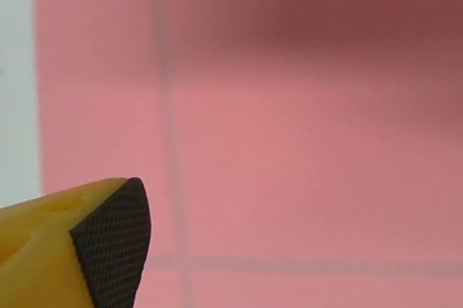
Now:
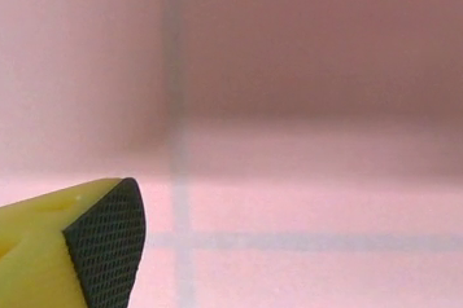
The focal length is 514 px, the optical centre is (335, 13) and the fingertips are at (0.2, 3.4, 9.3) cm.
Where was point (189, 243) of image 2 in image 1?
[193, 264]
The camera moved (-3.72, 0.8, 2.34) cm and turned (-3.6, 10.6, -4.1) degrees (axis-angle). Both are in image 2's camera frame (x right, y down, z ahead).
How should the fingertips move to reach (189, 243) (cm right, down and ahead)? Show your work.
Same point in image 1: (193, 264)
Lens distortion: small
Without the rotation = (193, 264) rotated by (3.6, -10.6, 4.1) degrees = (72, 227)
Parallax in x = 72 - 189 = -117 px
Pixels from centre = 72 - 335 = -263 px
Depth = (focal length * move right - pixels from centre * move ahead) / parallax = (514 * (-3.72) - (-263) * 2.34) / (-117) = (-1912.08 - (-615.42)) / (-117) = -1296.66 / (-117) = 11.1 cm
Right of the camera = (x - centre x) * depth / focal length = (189 - 335) * 11.1 / 514 = -3.2 cm
Down from the camera = (y - centre y) * depth / focal length = (243 - 13) * 11.1 / 514 = 5.0 cm
From the fingertips = (right, down, depth) - fingertips = (-3.2, 5.0, 11.1) - (0.2, 3.4, 9.3) = (-3.4, 1.6, 1.8) cm
Would the fingertips close on that exact spot? no
